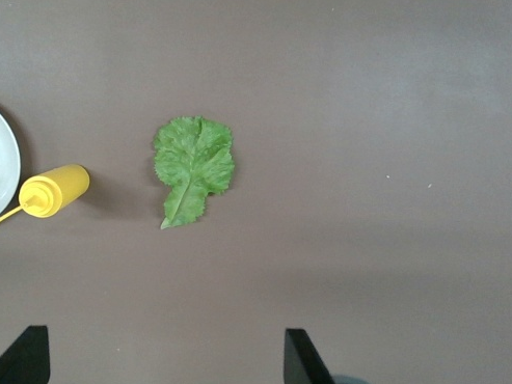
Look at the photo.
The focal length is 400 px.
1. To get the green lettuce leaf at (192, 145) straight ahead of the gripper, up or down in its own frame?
In the end effector's frame, pointing straight at the green lettuce leaf at (192, 145) requires the gripper to move up.
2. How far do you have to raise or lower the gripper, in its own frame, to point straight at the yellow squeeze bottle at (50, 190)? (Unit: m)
The up/down move of the end effector in its own frame that lines it up with the yellow squeeze bottle at (50, 190) is 0.029 m up.
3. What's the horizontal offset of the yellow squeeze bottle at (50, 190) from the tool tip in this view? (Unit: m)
0.146 m to the left, more or less.
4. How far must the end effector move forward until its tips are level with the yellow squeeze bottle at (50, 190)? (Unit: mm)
280 mm ahead.
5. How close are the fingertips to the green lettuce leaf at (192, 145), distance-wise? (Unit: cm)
The fingertips are 41.4 cm from the green lettuce leaf at (192, 145).
